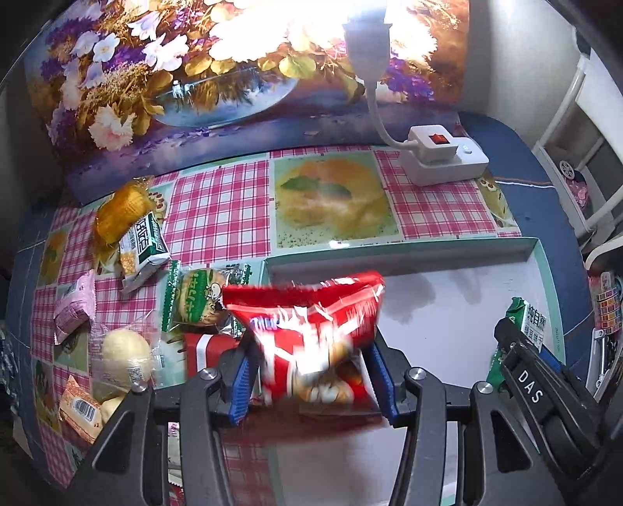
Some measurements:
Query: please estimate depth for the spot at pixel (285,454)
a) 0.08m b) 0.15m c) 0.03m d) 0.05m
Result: b
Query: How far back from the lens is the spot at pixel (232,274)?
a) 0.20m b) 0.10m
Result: a
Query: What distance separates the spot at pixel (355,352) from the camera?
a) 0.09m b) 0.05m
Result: a
